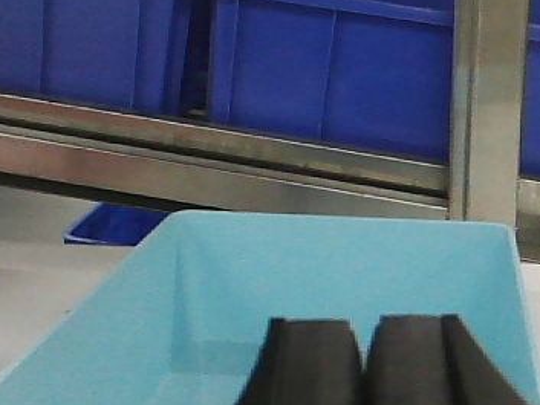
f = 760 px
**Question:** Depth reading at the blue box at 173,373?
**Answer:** 53.3 cm

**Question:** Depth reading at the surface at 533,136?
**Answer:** 68.2 cm

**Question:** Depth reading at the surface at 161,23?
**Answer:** 78.5 cm

